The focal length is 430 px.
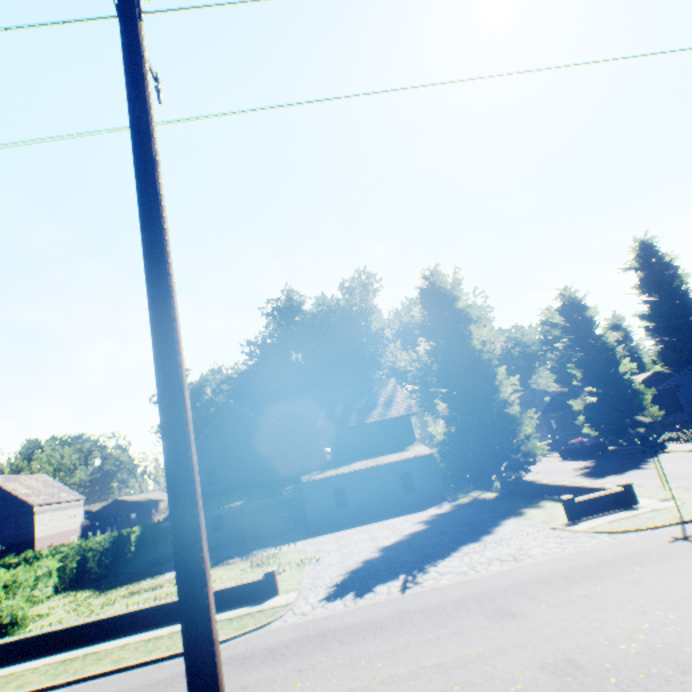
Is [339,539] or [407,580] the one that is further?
[339,539]

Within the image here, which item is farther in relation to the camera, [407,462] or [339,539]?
[407,462]

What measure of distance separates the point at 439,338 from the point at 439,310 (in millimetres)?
2127

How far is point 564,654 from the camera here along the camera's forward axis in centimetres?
795

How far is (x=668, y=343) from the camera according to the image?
2312 inches

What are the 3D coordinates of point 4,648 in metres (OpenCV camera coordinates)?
(-11.95, 10.61, 14.77)

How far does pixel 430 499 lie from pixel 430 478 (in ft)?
4.87

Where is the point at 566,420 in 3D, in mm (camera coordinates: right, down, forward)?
(33826, 11612, 66452)

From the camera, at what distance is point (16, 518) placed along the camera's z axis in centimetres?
4736

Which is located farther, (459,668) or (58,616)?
(58,616)

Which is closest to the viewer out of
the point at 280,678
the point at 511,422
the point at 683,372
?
the point at 280,678

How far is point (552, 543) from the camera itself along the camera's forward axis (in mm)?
14759

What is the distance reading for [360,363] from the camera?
50.2 m

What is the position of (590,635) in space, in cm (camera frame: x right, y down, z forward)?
(473, 563, 840)

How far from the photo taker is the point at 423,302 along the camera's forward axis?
3027cm

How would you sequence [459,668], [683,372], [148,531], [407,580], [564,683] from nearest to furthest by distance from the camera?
1. [564,683]
2. [459,668]
3. [407,580]
4. [683,372]
5. [148,531]

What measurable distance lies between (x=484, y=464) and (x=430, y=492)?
5326 millimetres

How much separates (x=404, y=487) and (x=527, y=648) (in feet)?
77.7

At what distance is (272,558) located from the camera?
2369 centimetres

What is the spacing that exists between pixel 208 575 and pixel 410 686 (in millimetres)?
7486

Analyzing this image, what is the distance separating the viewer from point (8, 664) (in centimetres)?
1444

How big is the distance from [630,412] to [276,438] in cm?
3094

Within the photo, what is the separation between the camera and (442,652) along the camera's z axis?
8.97 meters
